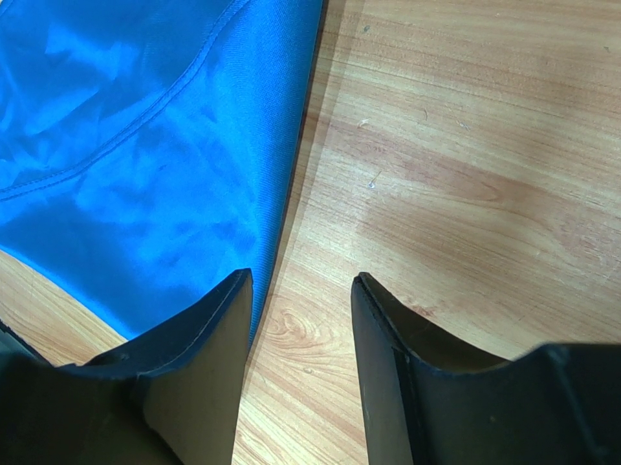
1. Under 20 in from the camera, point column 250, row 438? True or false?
True
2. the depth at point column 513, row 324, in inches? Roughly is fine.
7 in
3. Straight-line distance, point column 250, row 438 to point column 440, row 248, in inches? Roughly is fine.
7 in
